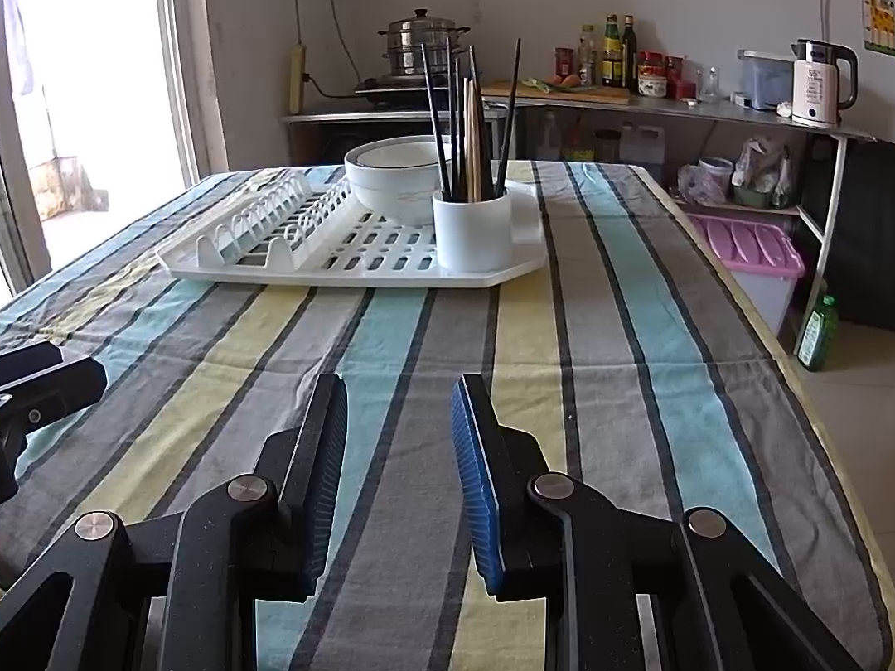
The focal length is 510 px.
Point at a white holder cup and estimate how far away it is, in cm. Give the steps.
Position in the image: (474, 235)
Opposite edges: (435, 235), (511, 231)
Size in the image = √((511 - 435)² + (235 - 231)²) = 76 px
Actual size ≈ 6.4 cm
Depth = focal length · actual size / size in the image = 510 · 6.4 / 76 = 42.9 cm
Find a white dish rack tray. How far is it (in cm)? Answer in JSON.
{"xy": [313, 254], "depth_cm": 49.4}
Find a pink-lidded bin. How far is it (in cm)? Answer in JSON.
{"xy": [764, 262], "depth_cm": 117.1}
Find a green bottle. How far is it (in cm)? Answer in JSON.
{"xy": [820, 329], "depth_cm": 111.2}
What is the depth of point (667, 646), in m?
0.051
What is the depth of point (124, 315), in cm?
42.3
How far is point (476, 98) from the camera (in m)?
0.471
